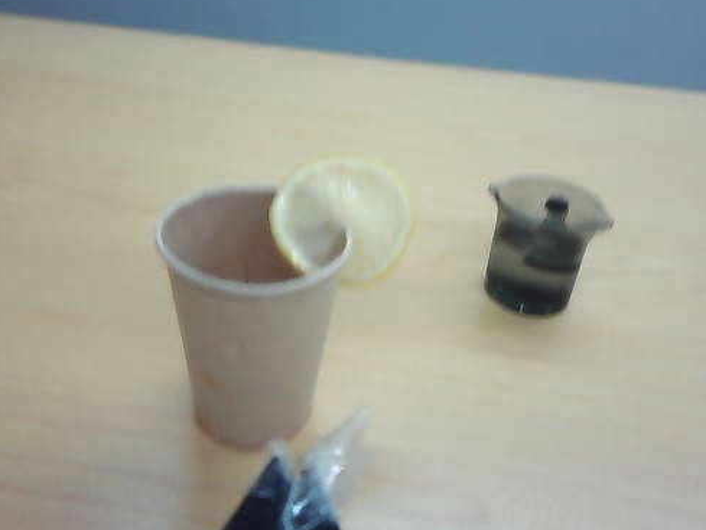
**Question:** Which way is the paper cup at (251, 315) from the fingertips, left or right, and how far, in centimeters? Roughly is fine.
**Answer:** 3 cm left

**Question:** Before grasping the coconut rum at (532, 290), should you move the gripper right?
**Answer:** yes

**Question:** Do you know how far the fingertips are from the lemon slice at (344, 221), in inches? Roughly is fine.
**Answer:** approx. 7 in

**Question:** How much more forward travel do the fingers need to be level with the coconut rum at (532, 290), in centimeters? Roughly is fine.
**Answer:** approx. 24 cm

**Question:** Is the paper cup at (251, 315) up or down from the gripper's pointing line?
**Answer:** down

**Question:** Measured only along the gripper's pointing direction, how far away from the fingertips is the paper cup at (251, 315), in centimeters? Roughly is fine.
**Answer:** approx. 13 cm

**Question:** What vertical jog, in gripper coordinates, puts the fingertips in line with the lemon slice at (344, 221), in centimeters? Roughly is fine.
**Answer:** 5 cm down

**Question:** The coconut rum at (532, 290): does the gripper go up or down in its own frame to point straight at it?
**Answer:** down

